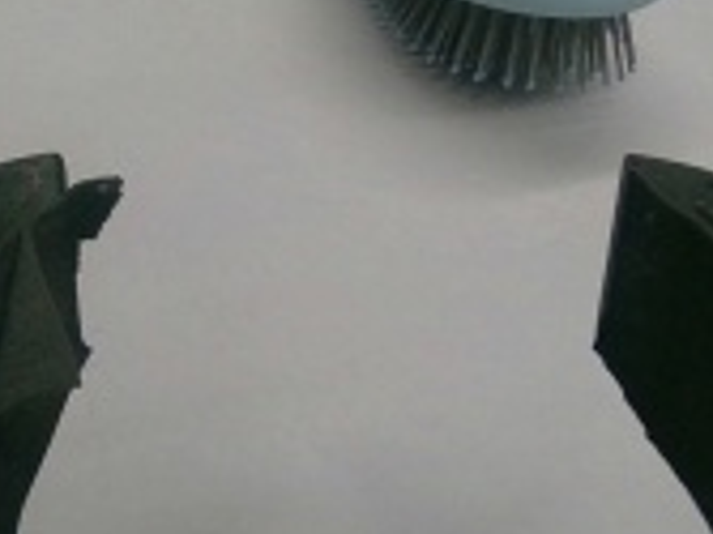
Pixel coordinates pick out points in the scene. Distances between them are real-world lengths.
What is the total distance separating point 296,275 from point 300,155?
0.042 m

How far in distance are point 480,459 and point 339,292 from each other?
47 millimetres

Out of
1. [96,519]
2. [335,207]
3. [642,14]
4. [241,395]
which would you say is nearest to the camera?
[96,519]

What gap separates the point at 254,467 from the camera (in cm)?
16.2

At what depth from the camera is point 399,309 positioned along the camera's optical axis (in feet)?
0.639

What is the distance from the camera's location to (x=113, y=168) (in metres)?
0.212

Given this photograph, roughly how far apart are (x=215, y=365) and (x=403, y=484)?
42 mm

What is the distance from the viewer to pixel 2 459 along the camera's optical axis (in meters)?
0.084

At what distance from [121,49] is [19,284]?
17.4 cm

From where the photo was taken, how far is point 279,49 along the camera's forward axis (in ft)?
0.851

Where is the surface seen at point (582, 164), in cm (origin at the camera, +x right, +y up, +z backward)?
(5.7, 2.6, -24.2)

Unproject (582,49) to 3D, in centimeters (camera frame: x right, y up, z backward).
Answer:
(6.0, 5.8, -25.2)

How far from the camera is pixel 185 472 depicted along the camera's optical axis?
0.521 ft

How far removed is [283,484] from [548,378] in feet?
0.197

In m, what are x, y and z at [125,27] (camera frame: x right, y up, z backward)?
(-0.065, 0.067, -0.256)

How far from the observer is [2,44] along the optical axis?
24.2 cm

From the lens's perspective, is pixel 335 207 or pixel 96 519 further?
pixel 335 207

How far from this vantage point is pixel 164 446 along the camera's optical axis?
0.531 feet

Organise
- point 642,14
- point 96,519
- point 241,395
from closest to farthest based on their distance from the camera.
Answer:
point 96,519, point 241,395, point 642,14

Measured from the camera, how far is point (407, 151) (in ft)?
0.771

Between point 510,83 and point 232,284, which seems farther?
point 510,83

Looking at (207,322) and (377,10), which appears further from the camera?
(377,10)

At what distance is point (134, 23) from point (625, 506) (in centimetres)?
18.0
